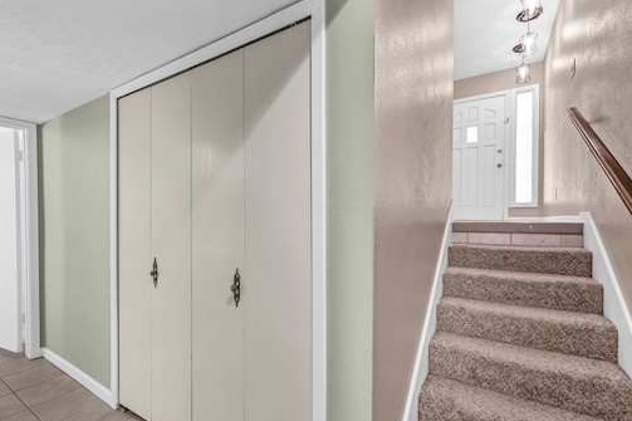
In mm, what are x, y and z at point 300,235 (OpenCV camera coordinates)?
(-70, 114, 1367)

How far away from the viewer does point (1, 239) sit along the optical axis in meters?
3.02

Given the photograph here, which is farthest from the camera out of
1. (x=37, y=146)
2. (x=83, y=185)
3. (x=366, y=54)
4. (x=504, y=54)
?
(x=504, y=54)

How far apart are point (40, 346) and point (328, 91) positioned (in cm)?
365

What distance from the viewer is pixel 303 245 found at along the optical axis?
4.45ft

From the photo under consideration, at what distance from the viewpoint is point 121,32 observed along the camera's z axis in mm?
1609

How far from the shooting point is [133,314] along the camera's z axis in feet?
6.84

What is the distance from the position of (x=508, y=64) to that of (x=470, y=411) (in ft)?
15.1

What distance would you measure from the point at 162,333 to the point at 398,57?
6.64 feet

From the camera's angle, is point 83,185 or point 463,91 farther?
point 463,91

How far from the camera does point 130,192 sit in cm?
215

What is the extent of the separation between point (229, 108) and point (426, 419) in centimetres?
188

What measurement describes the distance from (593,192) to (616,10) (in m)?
1.10

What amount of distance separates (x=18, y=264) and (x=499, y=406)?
404cm

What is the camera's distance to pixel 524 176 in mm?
4517

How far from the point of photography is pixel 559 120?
136 inches

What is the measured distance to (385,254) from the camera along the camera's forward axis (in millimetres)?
1303

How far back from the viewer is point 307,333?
1330 millimetres

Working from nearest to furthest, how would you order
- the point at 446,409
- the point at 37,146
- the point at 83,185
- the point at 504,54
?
1. the point at 446,409
2. the point at 83,185
3. the point at 37,146
4. the point at 504,54

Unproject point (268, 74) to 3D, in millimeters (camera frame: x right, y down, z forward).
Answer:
(-228, -626, 1491)

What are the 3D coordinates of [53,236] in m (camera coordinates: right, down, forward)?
(-2.46, 0.25, 2.83)

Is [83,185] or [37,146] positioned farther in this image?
[37,146]

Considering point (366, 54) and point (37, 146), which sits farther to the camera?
point (37, 146)
